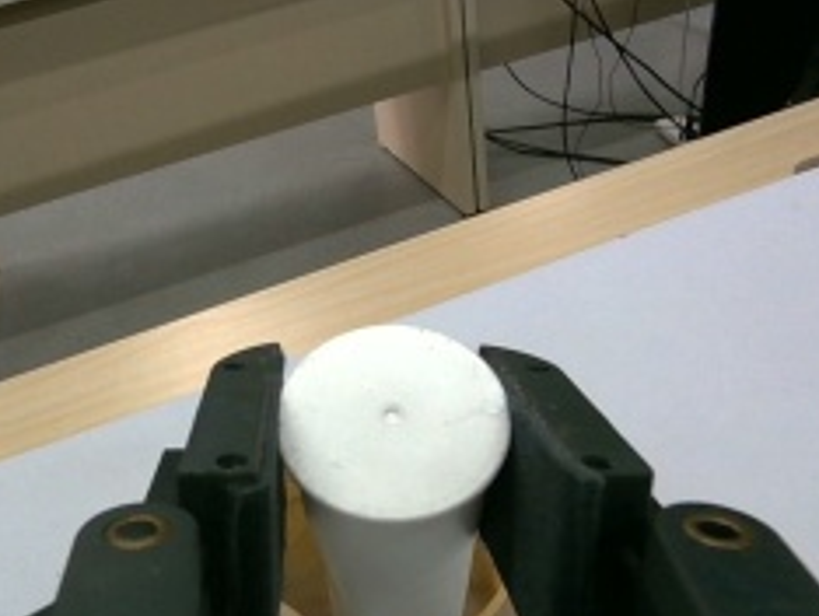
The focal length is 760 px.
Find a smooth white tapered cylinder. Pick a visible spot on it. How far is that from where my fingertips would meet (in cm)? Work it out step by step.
Where the fingertips would meet: pixel (381, 408), depth ≈ 11.4 cm
Smooth white tapered cylinder: pixel (390, 463), depth ≈ 9.0 cm
Ahead = object depth − fingertip depth = 9.0 − 11.4 = -2.4 cm
Right of the fingertips ≈ -0.1 cm
Down from the fingertips ≈ 0.5 cm
Distance = √(ahead² + right² + down²) = √((-2.4)² + (-0.1)² + 0.5²) = 2.5 cm
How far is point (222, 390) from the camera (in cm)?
9.5
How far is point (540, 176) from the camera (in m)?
1.812
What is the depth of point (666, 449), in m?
0.254
